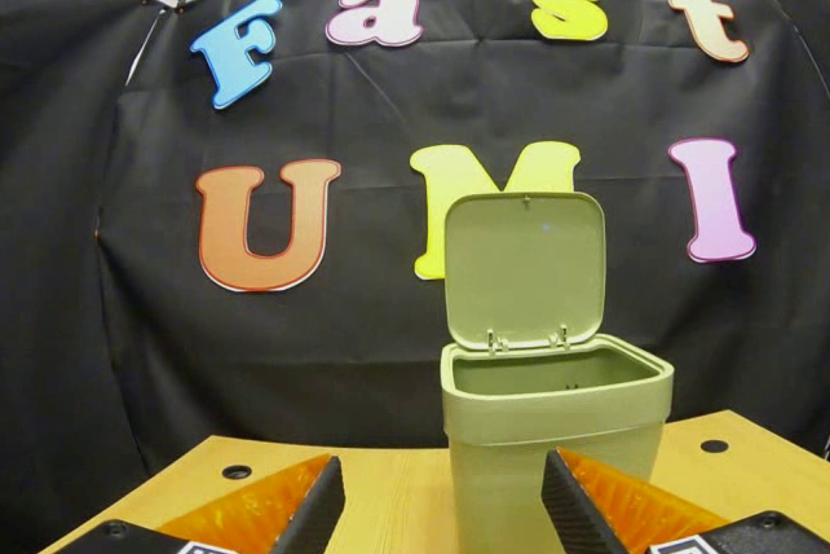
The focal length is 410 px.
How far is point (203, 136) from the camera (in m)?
0.707
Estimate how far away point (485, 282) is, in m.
0.435
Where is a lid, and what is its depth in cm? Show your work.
Pixel: (522, 237)
Edges: (445, 271), (605, 271)
Size in the image = 605 − 445 = 160 px
Real size ≈ 17.6 cm
Depth = focal length × real size / size in the image = 410 × 17.6 / 160 = 45.1 cm
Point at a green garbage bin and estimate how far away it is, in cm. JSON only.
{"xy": [591, 412], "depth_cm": 26.6}
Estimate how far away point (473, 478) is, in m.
0.279
